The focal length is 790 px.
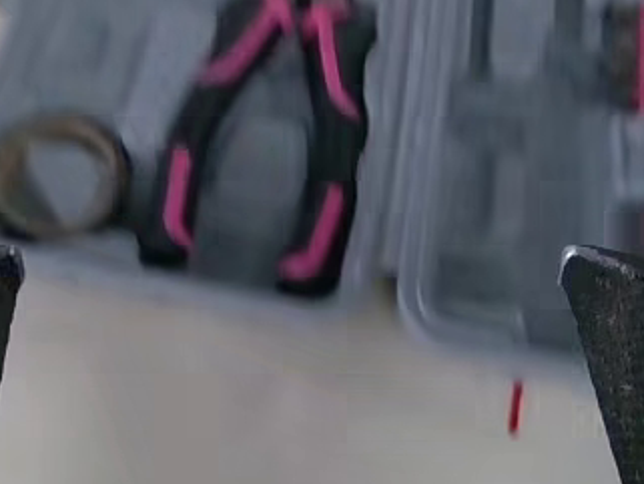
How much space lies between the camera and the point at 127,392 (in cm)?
20.7

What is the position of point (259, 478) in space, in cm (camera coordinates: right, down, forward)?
(-1.6, 6.0, 20.3)

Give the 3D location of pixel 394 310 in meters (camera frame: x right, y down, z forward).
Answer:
(0.020, 0.019, 0.231)

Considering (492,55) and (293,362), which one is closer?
(293,362)

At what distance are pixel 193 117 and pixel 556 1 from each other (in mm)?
139

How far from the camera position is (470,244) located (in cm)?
23.5

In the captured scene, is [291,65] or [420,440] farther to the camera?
[291,65]

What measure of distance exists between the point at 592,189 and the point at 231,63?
0.116 meters

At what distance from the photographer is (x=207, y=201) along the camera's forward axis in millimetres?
231

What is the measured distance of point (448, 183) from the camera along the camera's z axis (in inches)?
9.57

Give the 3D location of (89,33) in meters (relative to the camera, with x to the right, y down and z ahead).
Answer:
(-0.077, -0.069, 0.251)

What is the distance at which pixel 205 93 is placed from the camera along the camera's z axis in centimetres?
23.4

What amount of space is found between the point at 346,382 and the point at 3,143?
0.120m

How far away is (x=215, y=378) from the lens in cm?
21.3

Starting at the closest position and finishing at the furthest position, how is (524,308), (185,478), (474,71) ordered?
(185,478) → (524,308) → (474,71)

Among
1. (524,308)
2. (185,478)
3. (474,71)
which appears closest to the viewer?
(185,478)

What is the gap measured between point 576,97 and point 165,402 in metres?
0.164

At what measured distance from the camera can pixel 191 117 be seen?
9.01 inches

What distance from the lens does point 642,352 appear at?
90 millimetres

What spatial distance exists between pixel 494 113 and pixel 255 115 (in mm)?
76

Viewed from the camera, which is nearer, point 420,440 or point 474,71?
point 420,440

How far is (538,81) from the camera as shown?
0.266m
